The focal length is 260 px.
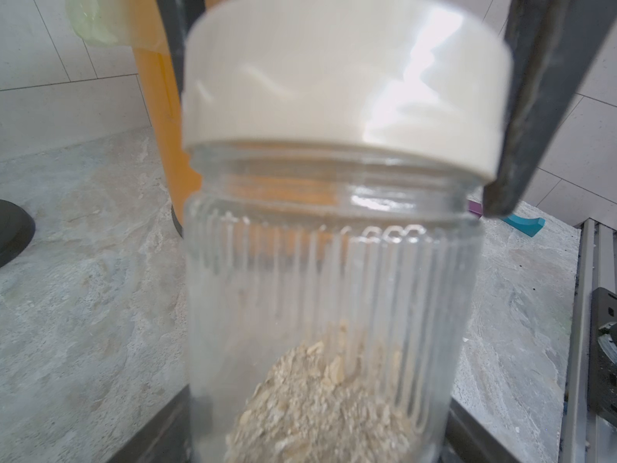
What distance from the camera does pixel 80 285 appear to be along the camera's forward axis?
0.264 m

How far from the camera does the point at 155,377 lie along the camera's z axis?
0.710 feet

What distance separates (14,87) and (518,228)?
79.1 centimetres

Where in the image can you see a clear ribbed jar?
[329,272]

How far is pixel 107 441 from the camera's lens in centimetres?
18.4

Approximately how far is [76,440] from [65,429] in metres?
0.013

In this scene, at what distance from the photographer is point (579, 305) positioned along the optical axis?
0.338 meters

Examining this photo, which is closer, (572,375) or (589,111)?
(572,375)

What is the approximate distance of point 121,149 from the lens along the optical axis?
430 mm

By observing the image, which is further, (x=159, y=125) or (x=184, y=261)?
(x=184, y=261)

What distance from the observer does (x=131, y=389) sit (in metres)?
0.209

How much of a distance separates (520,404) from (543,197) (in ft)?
1.538

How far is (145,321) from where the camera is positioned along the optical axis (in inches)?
9.71

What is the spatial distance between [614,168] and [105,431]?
788mm

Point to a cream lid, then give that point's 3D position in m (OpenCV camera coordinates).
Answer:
(343, 79), at (0.006, -0.023, 0.043)

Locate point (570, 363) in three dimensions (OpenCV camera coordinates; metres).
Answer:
(0.294, 0.139, 0.278)

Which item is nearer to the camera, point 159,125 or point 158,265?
point 159,125

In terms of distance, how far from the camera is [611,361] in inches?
10.78

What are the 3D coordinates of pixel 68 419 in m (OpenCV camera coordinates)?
(-0.179, 0.131, 0.190)
